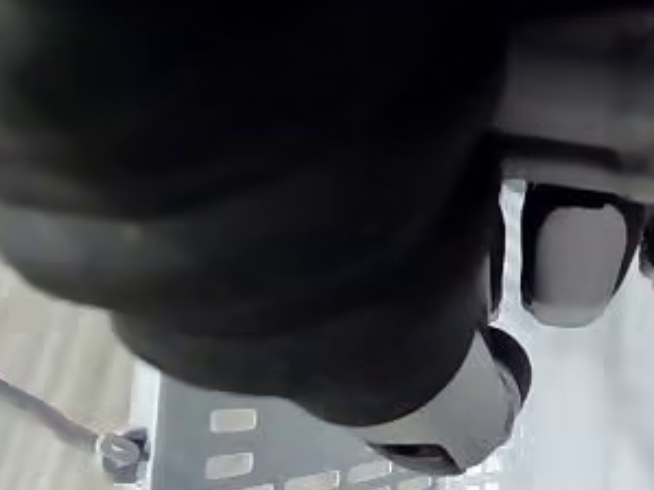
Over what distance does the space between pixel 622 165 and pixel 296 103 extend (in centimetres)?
3.0

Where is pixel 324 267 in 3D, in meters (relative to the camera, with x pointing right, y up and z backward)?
(0.000, -0.002, -0.060)

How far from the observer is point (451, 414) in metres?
0.088

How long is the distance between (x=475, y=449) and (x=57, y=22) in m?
0.080

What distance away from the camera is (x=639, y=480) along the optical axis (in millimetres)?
339

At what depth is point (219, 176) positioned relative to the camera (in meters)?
0.054

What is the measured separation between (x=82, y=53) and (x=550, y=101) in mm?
38

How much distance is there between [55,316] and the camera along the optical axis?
108.7 centimetres

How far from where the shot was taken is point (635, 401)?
13.90 inches

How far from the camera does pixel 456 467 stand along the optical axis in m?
0.102

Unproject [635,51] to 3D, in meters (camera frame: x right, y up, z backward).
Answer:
(0.027, 0.017, -0.057)

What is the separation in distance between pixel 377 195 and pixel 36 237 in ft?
0.097

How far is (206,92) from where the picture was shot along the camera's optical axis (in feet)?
0.159

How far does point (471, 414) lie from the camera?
9.0 centimetres

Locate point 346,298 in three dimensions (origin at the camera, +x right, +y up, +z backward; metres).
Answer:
(0.002, -0.005, -0.064)

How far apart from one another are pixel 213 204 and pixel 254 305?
0.010 meters

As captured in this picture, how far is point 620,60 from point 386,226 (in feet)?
0.083

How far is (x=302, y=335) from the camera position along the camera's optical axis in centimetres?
6.7
